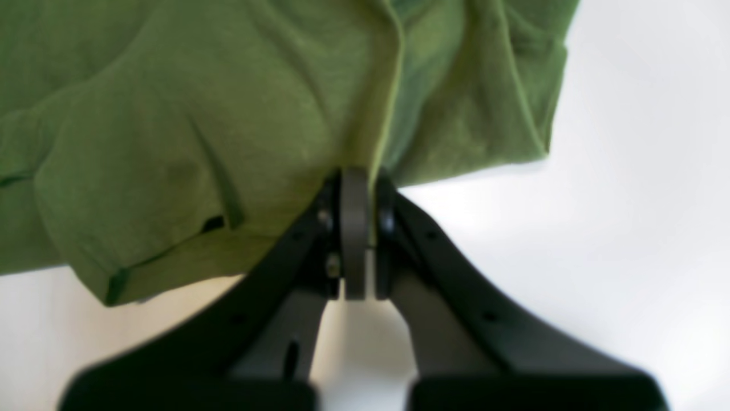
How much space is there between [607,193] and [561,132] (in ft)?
0.105

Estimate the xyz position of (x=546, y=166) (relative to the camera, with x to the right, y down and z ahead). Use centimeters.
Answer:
(7.9, -1.7, 13.7)

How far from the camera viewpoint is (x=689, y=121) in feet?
0.419

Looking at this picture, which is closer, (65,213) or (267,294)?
(267,294)

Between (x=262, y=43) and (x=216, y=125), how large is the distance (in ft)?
0.133

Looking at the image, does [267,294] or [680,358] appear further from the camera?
[680,358]

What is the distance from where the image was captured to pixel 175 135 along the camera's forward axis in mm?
137

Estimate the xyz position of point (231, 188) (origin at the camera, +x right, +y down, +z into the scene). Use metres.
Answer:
(-0.058, -0.007, 0.135)

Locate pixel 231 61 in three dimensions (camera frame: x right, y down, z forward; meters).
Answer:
(-0.058, -0.062, 0.134)

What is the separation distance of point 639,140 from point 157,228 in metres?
0.214

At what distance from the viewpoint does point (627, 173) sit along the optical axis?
13.1 cm

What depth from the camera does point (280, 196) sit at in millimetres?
133

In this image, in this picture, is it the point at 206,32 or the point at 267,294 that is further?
the point at 206,32

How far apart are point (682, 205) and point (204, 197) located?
0.200 meters

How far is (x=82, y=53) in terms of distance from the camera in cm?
14.7

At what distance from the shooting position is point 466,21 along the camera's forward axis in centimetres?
12.6

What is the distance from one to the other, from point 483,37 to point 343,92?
0.194 ft

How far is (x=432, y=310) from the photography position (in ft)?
0.234

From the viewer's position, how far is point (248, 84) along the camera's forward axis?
0.132 meters

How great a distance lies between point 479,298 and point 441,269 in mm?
11

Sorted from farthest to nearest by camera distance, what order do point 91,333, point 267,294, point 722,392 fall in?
point 91,333 → point 722,392 → point 267,294

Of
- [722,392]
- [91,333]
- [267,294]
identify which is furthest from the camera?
[91,333]

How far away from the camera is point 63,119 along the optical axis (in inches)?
5.67
